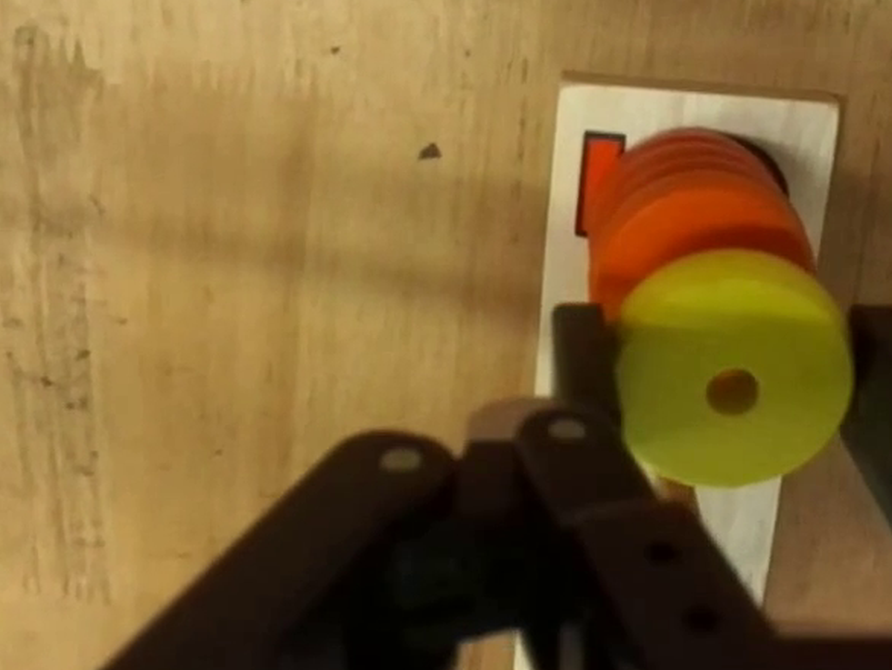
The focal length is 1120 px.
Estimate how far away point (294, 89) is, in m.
0.226
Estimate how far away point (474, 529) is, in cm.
11.6
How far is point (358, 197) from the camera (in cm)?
23.3
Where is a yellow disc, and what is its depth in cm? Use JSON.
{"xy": [737, 375], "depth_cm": 17.1}
